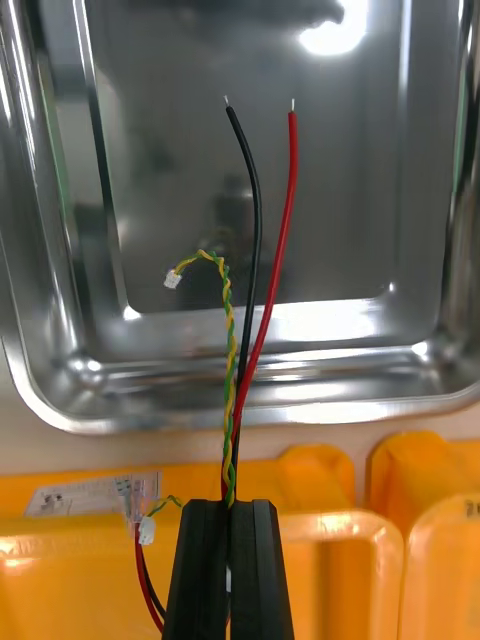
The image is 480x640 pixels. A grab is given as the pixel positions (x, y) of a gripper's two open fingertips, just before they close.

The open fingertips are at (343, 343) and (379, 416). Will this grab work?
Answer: No

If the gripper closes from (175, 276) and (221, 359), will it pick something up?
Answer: No

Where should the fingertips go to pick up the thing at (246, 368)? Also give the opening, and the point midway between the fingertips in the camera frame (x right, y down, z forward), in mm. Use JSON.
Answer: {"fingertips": [[208, 309], [284, 392]], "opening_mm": 47, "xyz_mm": [6, 13, 158]}

